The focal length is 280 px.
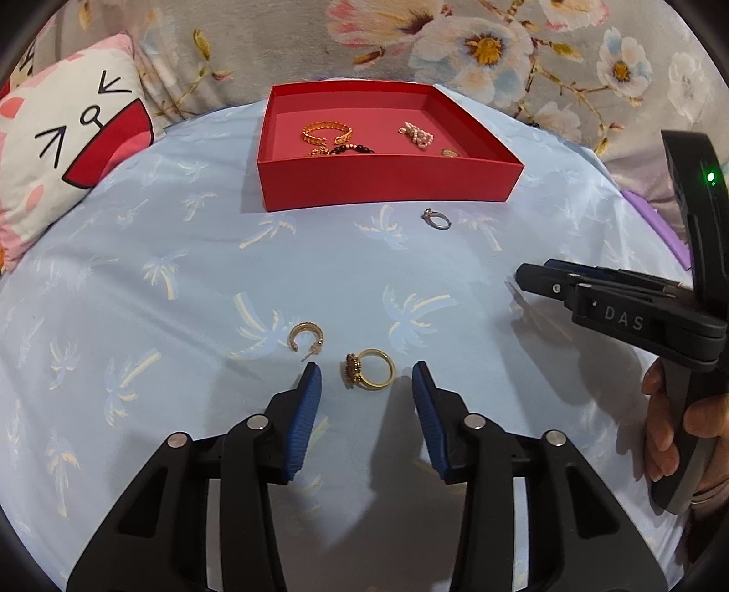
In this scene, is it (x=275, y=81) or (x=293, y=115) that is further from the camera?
(x=275, y=81)

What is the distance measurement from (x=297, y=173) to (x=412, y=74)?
0.366 metres

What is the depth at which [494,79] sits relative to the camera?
0.345 metres

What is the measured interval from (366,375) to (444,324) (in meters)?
0.055

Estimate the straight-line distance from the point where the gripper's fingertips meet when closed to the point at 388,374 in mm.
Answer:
13

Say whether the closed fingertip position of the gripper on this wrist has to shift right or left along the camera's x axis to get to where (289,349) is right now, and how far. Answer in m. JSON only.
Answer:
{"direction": "left", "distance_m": 0.038}

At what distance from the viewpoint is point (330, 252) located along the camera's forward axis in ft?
0.608

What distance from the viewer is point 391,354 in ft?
0.457

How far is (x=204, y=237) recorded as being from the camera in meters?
0.189

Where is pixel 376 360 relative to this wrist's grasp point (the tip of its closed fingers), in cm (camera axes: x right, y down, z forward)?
(0.6, -0.2, 0.6)

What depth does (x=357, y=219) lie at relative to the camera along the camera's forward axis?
0.701 ft

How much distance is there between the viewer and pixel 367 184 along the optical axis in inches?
8.36

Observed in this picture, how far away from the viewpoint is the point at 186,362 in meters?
0.123

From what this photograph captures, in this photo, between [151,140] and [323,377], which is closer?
[323,377]

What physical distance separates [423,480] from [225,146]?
15.27 inches

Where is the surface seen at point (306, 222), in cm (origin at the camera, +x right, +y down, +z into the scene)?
(-4.5, -5.7, 20.7)

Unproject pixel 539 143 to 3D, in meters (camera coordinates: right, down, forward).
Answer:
(0.287, -0.251, 0.344)

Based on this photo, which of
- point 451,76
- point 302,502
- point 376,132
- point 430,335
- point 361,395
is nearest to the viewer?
point 302,502

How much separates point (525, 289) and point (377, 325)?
0.104 meters

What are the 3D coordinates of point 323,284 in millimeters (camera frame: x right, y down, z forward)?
(-25, -7, 167)

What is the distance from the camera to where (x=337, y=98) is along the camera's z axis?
33.5cm

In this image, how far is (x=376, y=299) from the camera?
162 millimetres

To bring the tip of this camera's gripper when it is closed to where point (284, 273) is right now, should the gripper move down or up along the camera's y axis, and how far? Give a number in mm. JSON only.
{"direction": "up", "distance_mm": 49}

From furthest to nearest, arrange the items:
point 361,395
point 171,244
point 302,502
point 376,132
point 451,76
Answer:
point 451,76 > point 376,132 > point 171,244 > point 361,395 > point 302,502

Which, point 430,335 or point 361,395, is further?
point 430,335

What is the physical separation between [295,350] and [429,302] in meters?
0.082

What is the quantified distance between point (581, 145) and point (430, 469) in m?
0.673
